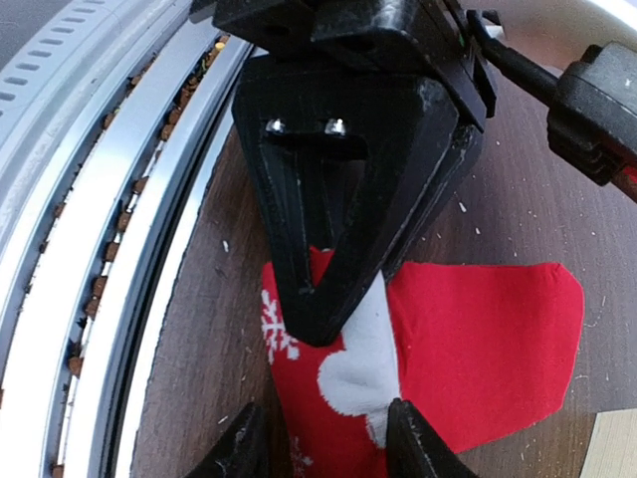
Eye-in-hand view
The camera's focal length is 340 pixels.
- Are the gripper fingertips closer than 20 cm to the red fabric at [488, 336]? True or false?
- True
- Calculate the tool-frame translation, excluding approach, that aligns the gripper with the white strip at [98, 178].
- Move the gripper 9.3 cm to the left and 6.3 cm up.
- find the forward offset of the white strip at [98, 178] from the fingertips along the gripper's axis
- 5.2 cm more.
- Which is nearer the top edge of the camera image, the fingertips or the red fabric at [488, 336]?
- The red fabric at [488, 336] is nearer the top of the camera image than the fingertips.
